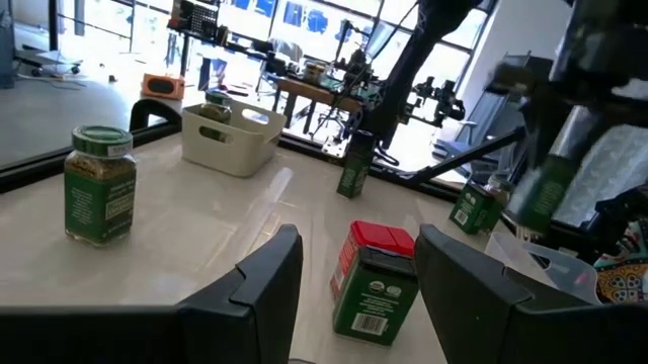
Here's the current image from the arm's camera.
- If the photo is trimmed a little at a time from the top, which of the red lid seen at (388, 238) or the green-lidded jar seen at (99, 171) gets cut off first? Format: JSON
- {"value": "the green-lidded jar"}
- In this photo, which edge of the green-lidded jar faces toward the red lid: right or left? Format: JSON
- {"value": "right"}
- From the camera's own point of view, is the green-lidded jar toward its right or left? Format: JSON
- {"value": "left"}
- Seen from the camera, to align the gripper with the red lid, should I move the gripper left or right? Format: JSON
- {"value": "right"}
